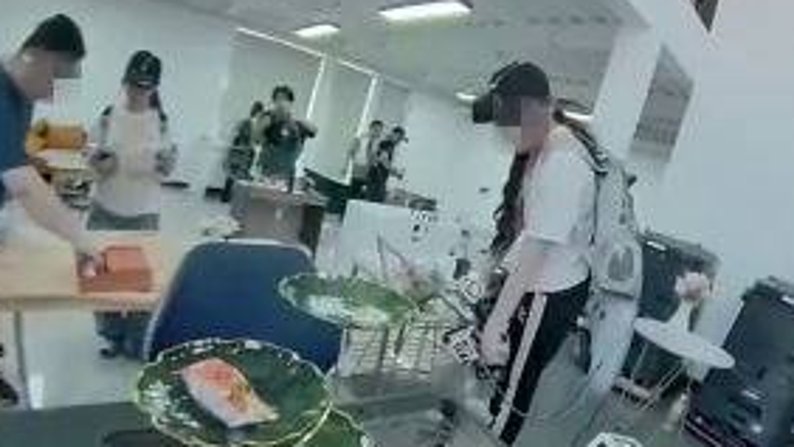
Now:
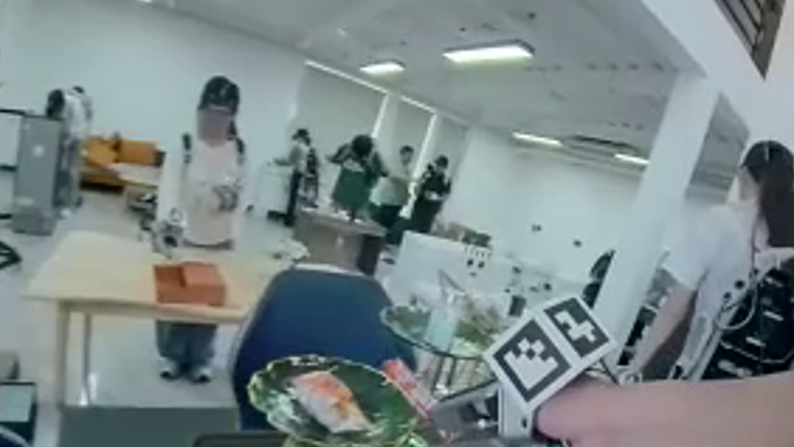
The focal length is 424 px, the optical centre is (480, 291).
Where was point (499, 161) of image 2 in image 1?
[443, 123]
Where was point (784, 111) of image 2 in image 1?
[730, 64]
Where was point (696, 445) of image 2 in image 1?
moved
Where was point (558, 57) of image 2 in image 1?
[498, 12]
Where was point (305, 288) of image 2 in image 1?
[221, 264]
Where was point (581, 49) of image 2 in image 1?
[521, 4]
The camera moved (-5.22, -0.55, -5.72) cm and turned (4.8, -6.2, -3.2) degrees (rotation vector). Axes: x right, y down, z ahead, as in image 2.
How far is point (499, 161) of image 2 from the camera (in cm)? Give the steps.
In image 1: (443, 123)
Lens distortion: small
Without the rotation = (443, 123) rotated by (-4.8, 6.2, 3.2) degrees = (498, 163)
Shift in y = 163 - 161 = 2 px, too small to triangulate
Estimated depth ~ 569.1 cm
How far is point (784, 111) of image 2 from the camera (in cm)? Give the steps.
In image 1: (730, 64)
Lens distortion: too large to triangulate
Estimated depth ~ 285.7 cm
